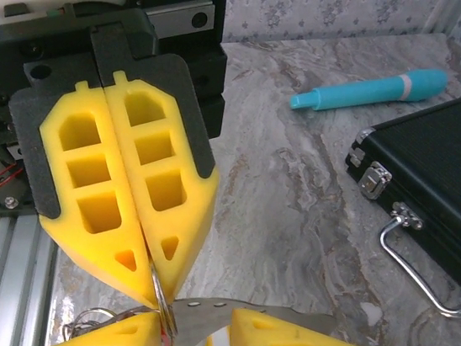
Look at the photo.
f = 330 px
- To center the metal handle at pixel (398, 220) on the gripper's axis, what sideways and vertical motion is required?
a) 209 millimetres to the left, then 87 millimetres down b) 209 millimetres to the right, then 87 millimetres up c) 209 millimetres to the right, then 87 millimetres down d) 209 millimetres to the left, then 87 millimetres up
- c
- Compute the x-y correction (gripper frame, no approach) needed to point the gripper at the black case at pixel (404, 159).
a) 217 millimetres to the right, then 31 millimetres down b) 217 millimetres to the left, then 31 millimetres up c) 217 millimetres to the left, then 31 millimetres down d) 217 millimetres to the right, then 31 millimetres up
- a
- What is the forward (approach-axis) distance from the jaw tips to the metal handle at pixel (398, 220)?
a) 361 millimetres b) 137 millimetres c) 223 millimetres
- c
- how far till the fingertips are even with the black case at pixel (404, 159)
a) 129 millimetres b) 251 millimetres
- b
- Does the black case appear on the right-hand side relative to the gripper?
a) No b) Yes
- b
